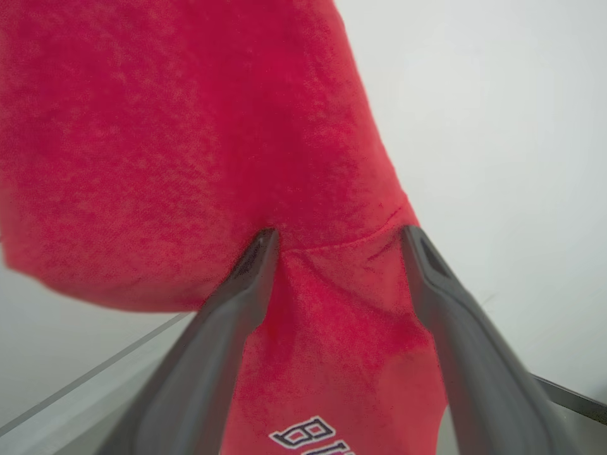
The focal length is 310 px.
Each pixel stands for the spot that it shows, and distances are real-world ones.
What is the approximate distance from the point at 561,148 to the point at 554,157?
0.013 m

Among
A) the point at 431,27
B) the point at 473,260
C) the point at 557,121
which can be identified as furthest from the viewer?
the point at 473,260

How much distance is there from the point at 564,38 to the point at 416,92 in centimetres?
18.8

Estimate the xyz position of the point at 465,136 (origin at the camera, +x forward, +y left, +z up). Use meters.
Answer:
(0.449, -0.240, 0.135)

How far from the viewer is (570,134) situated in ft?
1.240

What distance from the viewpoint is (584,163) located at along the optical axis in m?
0.380

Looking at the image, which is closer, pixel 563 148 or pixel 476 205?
pixel 563 148

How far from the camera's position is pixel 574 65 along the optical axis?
0.354 meters

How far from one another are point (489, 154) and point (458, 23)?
0.186m

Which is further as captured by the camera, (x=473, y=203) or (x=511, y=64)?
(x=473, y=203)

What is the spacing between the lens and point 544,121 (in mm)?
390

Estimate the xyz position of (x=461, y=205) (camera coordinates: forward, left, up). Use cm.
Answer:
(47.9, -24.9, 3.5)

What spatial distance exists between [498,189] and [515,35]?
20.3 cm

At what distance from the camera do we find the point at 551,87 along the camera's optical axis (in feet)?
1.230

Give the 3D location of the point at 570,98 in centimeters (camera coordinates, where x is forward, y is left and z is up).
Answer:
(36.7, -33.7, 16.4)

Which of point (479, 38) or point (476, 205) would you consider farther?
point (476, 205)

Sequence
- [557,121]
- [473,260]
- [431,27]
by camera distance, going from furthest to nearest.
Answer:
[473,260], [431,27], [557,121]

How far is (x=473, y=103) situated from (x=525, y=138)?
0.280 ft

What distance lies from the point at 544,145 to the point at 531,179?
49 millimetres

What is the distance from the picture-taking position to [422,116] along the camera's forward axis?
47.1 cm

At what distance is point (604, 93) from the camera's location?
345mm

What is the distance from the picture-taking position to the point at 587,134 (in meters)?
0.369

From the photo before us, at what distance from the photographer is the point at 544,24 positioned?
0.356 meters
